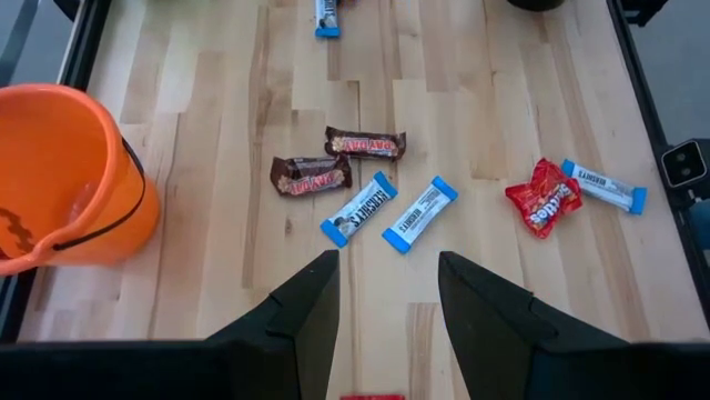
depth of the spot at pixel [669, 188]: 16.3 inches
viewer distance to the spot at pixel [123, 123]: 17.8 inches
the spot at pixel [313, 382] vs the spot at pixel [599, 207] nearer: The spot at pixel [313, 382]
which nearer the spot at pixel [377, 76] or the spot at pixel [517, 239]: The spot at pixel [517, 239]
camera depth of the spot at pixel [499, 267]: 15.5 inches
